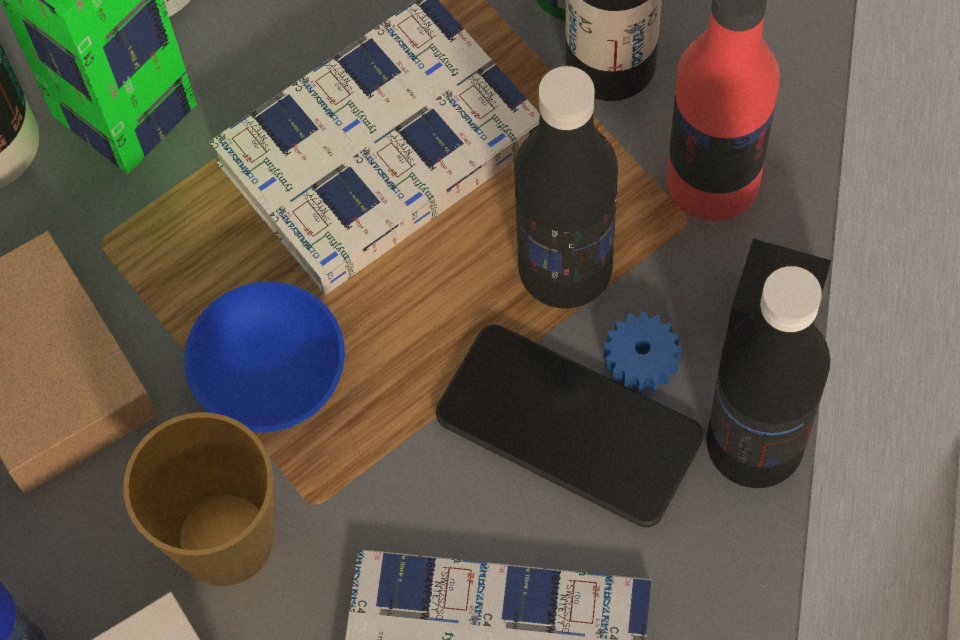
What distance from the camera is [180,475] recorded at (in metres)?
1.30

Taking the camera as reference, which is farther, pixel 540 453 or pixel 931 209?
pixel 931 209

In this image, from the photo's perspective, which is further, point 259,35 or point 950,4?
point 950,4

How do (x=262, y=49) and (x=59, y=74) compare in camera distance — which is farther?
(x=262, y=49)

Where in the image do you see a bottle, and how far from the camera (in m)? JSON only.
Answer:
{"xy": [565, 196], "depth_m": 1.252}

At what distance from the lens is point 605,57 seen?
1393mm

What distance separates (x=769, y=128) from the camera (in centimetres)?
133.0

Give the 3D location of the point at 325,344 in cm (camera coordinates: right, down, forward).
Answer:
(-9.6, 1.5, 137.4)

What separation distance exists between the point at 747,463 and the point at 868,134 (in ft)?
4.03

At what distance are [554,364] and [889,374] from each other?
1062 mm

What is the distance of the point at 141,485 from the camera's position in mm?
1263

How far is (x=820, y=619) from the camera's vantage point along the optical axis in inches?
88.77

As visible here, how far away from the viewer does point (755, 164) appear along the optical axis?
4.445 ft

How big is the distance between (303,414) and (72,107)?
0.25m

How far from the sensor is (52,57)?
133.8 cm

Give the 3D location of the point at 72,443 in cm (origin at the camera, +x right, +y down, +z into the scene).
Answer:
(-24.6, 7.5, 133.3)

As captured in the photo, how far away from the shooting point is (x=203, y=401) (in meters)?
1.34

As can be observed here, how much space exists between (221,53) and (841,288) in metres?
1.09

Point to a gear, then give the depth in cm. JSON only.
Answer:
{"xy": [647, 341], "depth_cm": 136.2}
